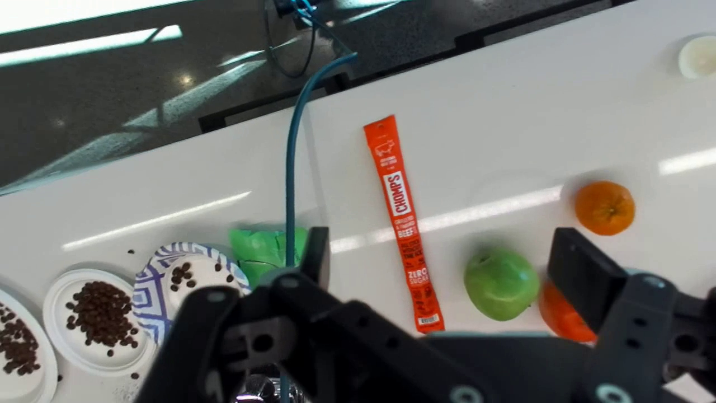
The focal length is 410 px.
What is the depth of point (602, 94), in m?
0.396
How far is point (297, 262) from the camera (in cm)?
45.2
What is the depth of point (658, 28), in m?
0.376
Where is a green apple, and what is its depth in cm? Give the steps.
Location: (500, 275)
Endpoints: (476, 306), (523, 258)
Span in pixels = sqrt((523 - 476)^2 + (306 - 258)^2) = 67 px
Physical span: about 6.7 cm
Depth = focal length * physical span / span in pixels = 410 * 6.7 / 67 = 41.0 cm
